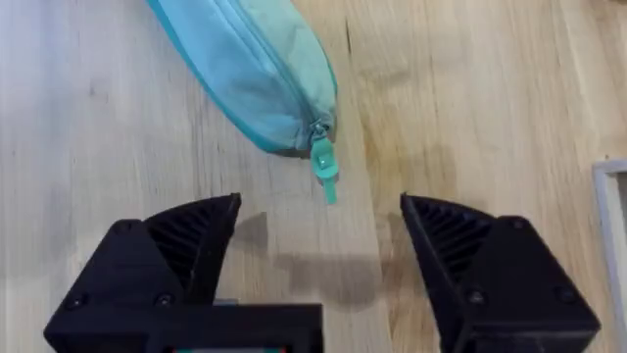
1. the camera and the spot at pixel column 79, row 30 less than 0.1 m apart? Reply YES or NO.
NO.
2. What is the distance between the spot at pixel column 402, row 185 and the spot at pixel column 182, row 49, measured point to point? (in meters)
0.196
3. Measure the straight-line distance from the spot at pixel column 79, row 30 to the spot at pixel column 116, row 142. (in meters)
0.100
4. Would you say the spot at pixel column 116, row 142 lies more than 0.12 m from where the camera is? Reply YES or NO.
YES.
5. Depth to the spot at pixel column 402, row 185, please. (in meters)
0.284
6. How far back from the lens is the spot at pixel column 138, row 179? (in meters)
0.281
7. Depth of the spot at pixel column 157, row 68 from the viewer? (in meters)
0.292
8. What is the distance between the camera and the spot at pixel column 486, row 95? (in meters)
0.295
